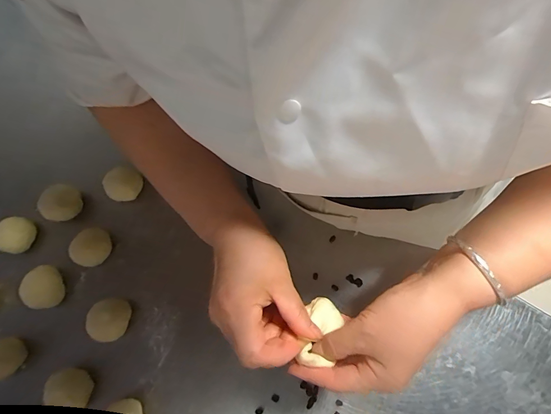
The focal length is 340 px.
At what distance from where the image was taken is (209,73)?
196mm

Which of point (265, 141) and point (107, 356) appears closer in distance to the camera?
point (265, 141)

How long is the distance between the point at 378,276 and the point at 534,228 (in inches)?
12.78

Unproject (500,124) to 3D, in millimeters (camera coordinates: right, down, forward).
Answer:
(118, -43, 167)

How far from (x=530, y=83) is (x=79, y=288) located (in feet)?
1.890

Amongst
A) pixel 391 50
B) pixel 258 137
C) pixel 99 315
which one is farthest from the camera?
pixel 99 315

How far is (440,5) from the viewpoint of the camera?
0.457 ft

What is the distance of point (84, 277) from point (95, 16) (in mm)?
437

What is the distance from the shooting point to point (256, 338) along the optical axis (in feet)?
0.850

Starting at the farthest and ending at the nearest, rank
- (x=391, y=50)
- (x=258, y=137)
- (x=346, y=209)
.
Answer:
1. (x=346, y=209)
2. (x=258, y=137)
3. (x=391, y=50)

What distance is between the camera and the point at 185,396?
0.466m

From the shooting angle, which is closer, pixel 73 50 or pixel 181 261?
pixel 73 50

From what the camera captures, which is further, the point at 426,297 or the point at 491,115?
the point at 426,297

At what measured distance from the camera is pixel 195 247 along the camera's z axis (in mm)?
548

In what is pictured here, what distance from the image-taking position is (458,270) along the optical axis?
0.791 ft

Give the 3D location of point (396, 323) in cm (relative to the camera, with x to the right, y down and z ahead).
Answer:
(9.0, 8.5, 24.1)

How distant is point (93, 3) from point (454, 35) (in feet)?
0.573

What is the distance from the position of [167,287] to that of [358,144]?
41.5 cm

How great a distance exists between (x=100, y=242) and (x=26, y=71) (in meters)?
0.728

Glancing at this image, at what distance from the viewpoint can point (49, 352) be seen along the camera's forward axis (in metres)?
0.524

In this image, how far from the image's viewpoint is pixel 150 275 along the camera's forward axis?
1.730 feet

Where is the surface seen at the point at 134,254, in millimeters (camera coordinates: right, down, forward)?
(-207, 71, 536)

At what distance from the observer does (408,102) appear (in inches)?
6.69
